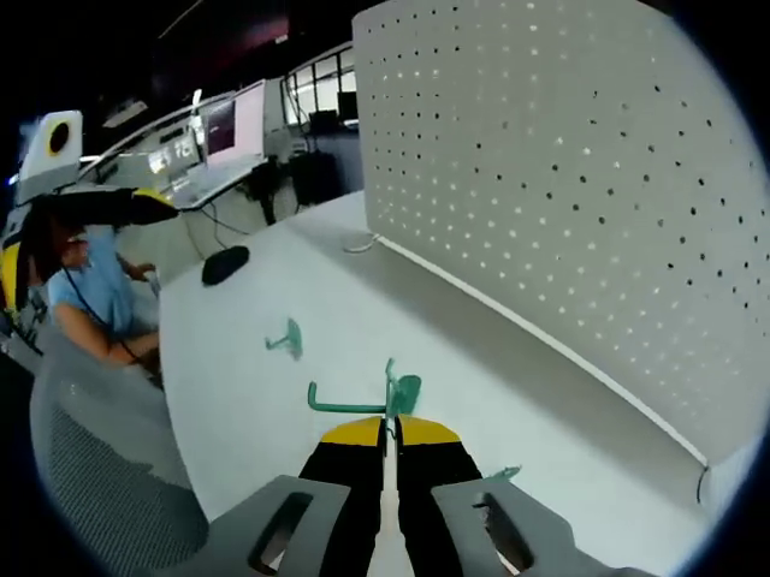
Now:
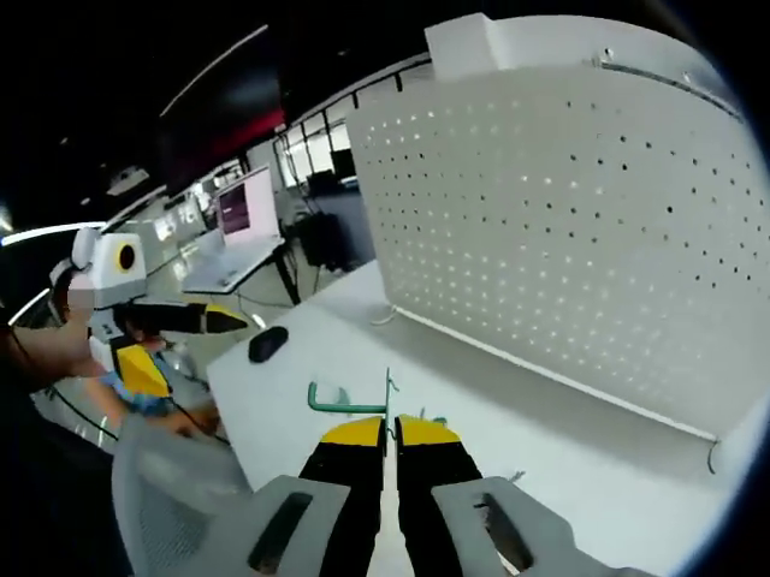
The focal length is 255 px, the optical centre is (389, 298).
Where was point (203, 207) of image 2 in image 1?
[200, 140]
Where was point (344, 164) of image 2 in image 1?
[350, 106]
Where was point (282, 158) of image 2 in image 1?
[287, 96]
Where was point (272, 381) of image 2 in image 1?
[224, 309]
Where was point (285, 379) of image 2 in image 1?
[236, 305]
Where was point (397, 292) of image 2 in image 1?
[382, 218]
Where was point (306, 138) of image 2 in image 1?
[315, 80]
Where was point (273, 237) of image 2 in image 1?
[256, 156]
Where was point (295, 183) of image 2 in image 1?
[297, 121]
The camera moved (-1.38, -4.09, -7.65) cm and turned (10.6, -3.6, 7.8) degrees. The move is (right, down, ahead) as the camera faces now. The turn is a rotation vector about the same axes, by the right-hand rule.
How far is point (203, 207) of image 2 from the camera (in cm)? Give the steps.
In image 1: (200, 140)
Lens distortion: too large to triangulate
Depth ≈ 371.2 cm
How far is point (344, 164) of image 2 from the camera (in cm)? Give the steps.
In image 1: (350, 106)
Lens distortion: too large to triangulate
Depth ≈ 265.3 cm
